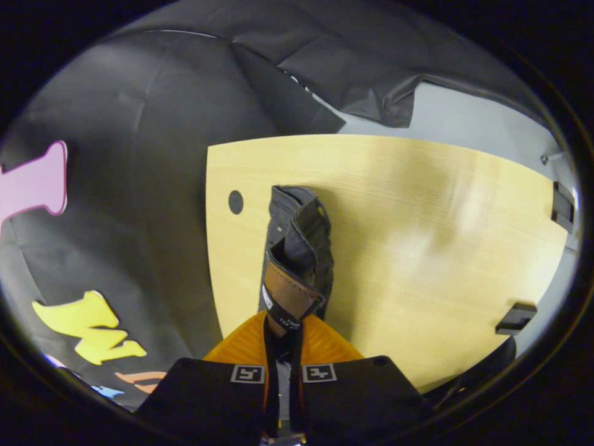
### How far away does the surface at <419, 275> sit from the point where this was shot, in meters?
0.225 m

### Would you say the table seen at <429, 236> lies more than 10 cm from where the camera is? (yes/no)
yes

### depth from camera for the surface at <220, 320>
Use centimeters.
61.4 cm

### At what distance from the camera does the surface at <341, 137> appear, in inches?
10.1 in

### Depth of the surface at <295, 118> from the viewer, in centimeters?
69.5 cm

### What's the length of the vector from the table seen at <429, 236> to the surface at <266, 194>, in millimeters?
277 mm

